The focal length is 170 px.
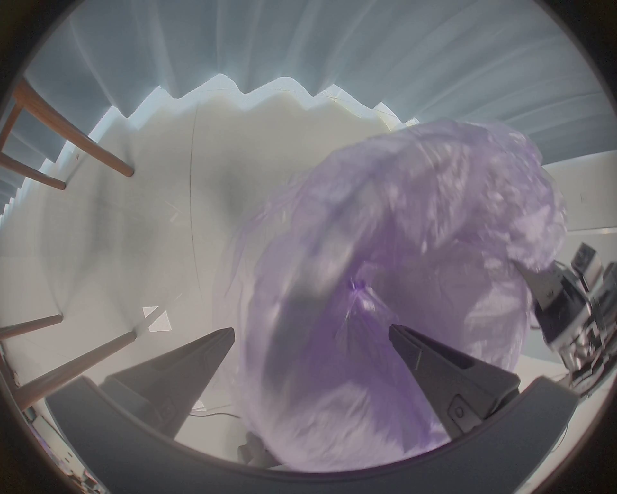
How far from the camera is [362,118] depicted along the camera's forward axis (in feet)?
1.630

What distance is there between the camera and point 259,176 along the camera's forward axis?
0.391 meters

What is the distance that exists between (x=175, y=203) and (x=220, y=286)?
0.747ft

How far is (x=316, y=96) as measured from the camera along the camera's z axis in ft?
1.458

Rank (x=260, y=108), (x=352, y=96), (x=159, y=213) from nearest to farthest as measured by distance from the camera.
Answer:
(x=159, y=213) → (x=260, y=108) → (x=352, y=96)

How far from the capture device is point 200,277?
0.345 m

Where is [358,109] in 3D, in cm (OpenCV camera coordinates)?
(18.0, -50.7, 49.3)

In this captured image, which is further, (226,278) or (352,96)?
(352,96)

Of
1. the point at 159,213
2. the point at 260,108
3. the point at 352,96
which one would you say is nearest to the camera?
the point at 159,213

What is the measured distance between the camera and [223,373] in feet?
1.107

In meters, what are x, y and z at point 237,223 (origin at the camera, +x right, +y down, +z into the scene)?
(-0.170, -0.056, 0.375)

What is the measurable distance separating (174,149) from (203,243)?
26.9cm

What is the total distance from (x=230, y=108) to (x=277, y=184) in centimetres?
27.9

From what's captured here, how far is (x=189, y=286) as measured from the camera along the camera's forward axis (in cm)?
33.5

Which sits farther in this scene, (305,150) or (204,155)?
(305,150)

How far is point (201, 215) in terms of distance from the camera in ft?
1.140

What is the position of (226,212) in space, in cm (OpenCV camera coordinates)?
(-19.7, -8.2, 36.7)

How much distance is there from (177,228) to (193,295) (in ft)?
0.532

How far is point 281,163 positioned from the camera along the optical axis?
0.410 m

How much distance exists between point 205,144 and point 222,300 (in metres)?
0.398

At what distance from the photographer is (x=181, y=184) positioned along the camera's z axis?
0.329m

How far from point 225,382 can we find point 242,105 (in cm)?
77.3

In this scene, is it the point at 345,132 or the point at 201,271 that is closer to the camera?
the point at 201,271
